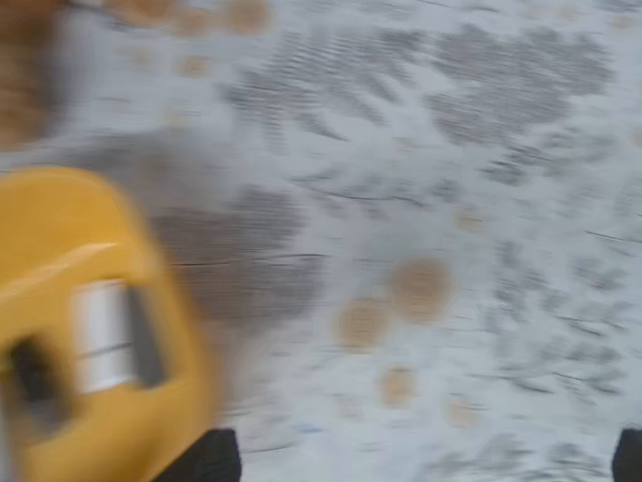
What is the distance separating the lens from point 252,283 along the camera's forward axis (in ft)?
0.898

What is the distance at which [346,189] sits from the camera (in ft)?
0.929

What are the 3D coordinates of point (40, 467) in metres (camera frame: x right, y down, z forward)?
(-0.134, 0.104, 0.261)

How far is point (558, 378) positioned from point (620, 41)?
10.02 inches

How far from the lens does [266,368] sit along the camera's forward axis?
0.844 ft

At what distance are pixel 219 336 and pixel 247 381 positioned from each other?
0.030 m

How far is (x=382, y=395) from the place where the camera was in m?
0.242

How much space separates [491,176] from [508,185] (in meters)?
0.013

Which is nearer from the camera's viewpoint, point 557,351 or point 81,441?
point 557,351

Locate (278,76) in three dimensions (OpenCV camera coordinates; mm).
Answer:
(-28, -112, 318)

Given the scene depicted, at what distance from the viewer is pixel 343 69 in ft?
1.027

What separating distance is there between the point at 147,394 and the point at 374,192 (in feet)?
0.538

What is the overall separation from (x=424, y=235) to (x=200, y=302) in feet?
0.454

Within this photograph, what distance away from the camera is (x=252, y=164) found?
0.982 feet

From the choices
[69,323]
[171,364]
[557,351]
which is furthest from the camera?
[69,323]

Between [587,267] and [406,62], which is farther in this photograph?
[406,62]

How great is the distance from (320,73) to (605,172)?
21.7 centimetres

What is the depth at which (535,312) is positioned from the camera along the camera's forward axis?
0.238m

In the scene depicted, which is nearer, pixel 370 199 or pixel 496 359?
pixel 496 359

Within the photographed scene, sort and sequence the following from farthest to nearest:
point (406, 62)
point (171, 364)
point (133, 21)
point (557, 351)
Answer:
1. point (133, 21)
2. point (406, 62)
3. point (171, 364)
4. point (557, 351)

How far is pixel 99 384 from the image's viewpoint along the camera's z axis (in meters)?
0.260

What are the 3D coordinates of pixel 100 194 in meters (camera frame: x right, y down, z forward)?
(-0.100, -0.022, 0.232)

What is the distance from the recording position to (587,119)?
0.270 metres
